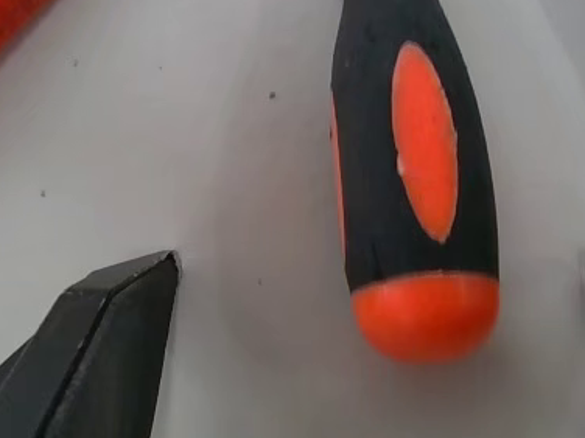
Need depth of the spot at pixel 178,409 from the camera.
Around 9.6 centimeters.

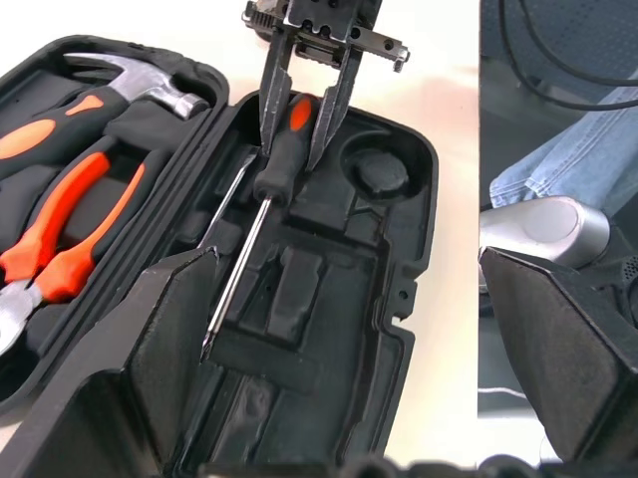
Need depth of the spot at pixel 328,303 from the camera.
Around 21.1 centimeters.

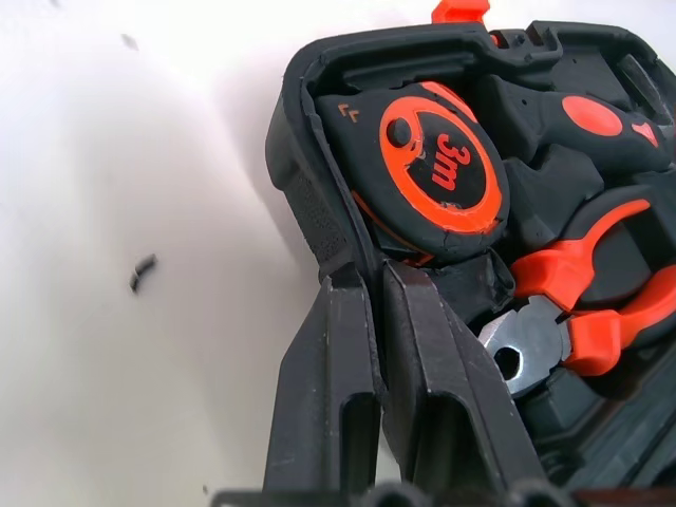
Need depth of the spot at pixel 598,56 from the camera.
Around 18.3 centimeters.

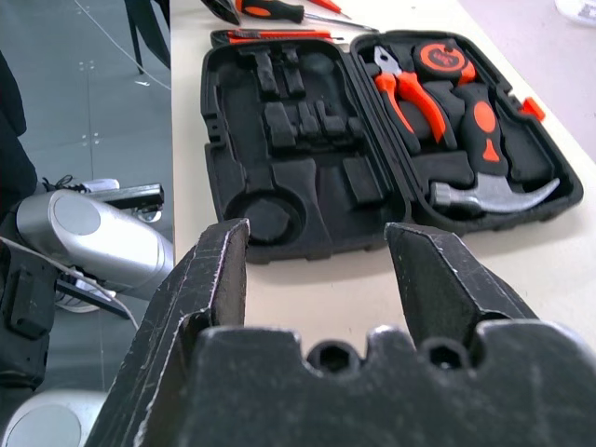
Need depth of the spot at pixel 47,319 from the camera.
Around 36.6 centimeters.

